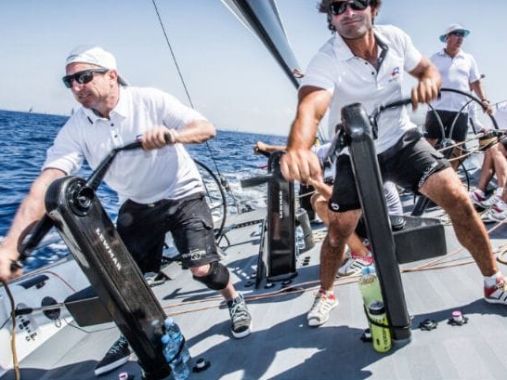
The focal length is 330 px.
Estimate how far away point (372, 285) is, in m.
1.67
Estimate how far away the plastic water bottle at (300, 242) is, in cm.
355.1
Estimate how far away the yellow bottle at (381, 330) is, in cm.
160.0
